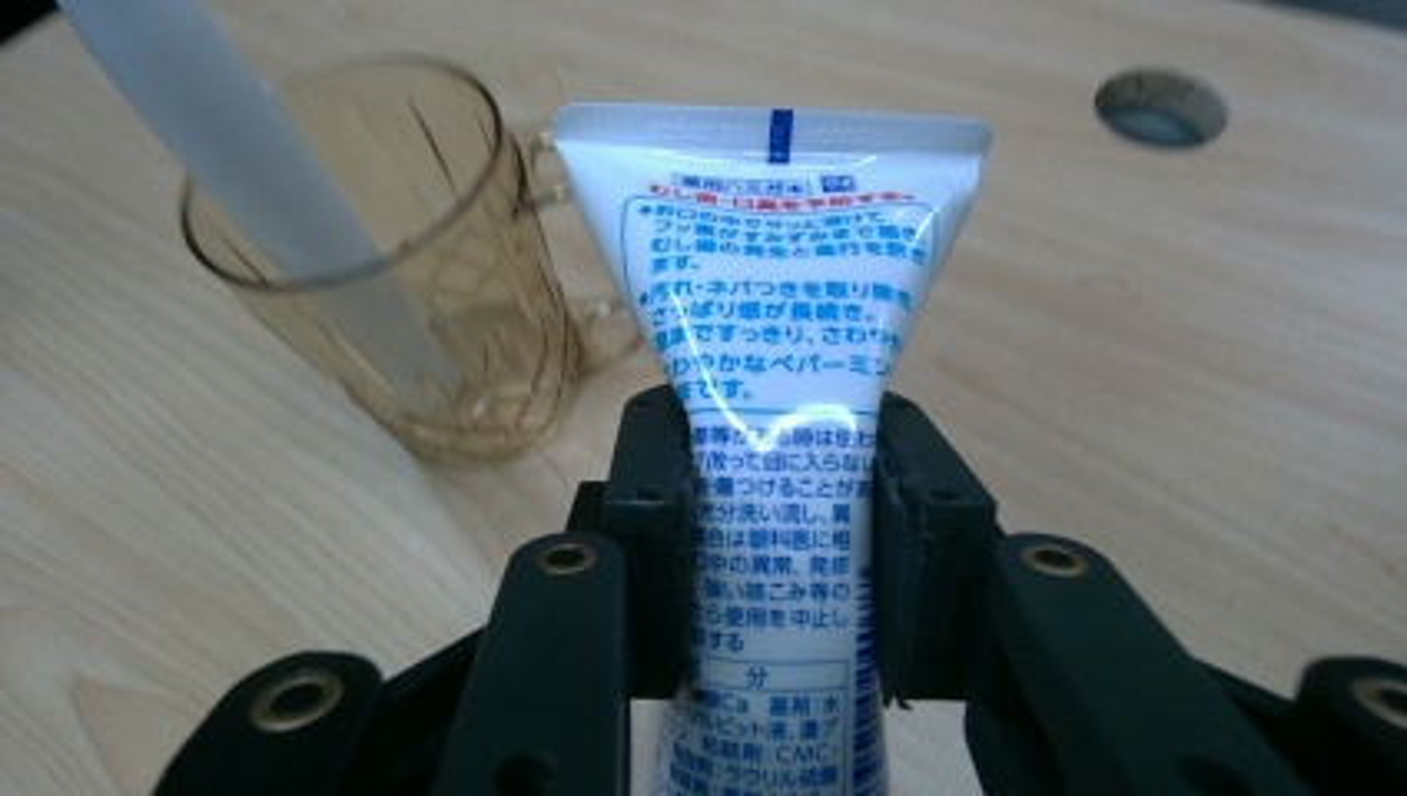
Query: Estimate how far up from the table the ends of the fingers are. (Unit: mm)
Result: about 109mm
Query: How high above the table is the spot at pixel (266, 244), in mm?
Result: about 97mm
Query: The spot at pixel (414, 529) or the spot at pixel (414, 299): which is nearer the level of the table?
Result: the spot at pixel (414, 529)
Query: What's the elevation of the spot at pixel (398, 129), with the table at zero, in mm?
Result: about 84mm
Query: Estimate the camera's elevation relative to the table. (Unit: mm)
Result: about 210mm
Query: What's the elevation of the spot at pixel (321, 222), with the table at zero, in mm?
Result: about 97mm
